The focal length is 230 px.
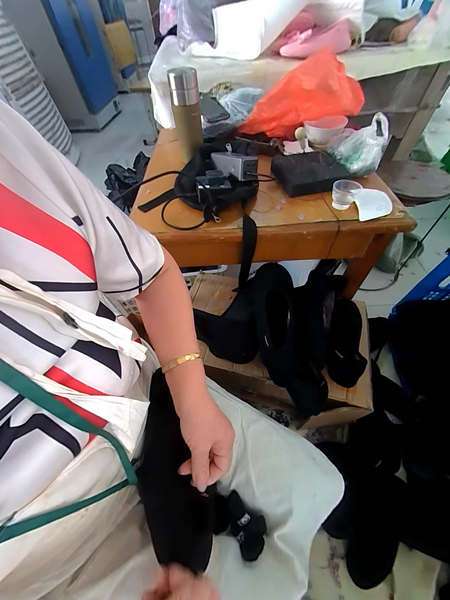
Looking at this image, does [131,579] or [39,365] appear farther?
[131,579]

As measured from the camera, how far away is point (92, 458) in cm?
23.4

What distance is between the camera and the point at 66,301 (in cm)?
17.9

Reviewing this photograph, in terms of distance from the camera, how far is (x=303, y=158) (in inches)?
23.57

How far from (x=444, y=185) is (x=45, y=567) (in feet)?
4.318

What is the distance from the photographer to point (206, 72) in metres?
0.768

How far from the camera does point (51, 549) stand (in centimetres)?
23.8

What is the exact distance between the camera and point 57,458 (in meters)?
0.185

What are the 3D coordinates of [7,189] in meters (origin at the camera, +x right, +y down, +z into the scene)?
(-0.142, -0.073, 0.149)

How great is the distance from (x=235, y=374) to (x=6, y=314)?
1.764 ft

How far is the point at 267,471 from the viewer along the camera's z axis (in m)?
0.343

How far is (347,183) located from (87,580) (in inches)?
30.93

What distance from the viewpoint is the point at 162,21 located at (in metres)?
1.208

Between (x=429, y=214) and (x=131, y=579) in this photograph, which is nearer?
(x=131, y=579)

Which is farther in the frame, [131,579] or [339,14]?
[339,14]

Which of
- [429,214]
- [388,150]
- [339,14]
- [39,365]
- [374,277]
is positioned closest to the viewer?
[39,365]

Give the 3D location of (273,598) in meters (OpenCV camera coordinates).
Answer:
(0.062, 0.380, 0.289)

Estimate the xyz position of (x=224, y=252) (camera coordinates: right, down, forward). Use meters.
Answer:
(0.000, -0.113, 0.536)

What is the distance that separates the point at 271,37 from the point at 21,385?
104.4 cm

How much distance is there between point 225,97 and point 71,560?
1.091 m

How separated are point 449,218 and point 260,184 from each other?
5.004 feet

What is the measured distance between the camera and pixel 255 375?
1.988 feet

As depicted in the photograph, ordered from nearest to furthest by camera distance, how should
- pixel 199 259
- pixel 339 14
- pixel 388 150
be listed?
pixel 199 259 → pixel 339 14 → pixel 388 150
